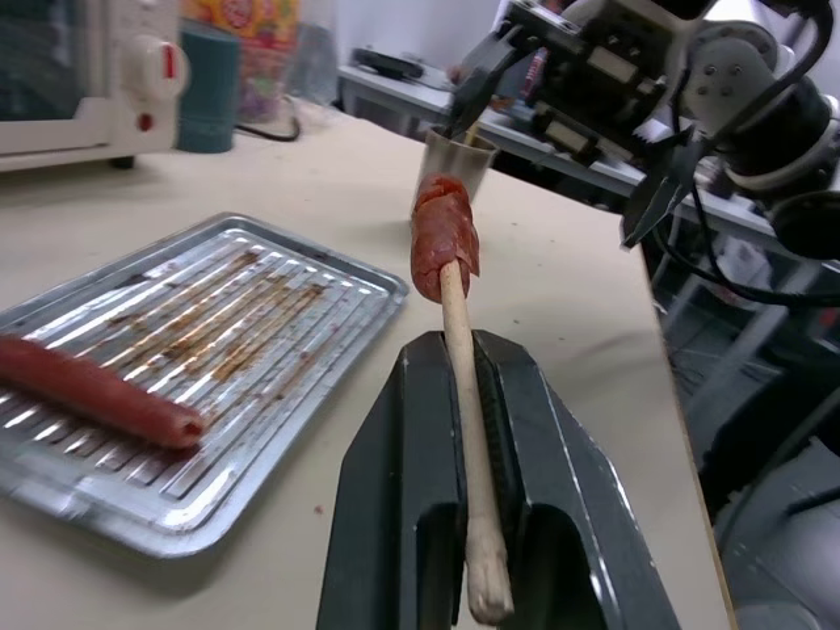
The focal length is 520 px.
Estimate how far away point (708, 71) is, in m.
0.275
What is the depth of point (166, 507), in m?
0.164
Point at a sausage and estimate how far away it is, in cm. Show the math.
Location: (62, 379)
Edges: (88, 417), (107, 370)
Apparent size = √((107 - 88)² + (417 - 370)²) = 51 px
Real size ≈ 1.7 cm
Distance from the camera = focal length · real size / apparent size = 520 · 1.7 / 51 = 17.3 cm
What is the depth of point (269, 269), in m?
0.320
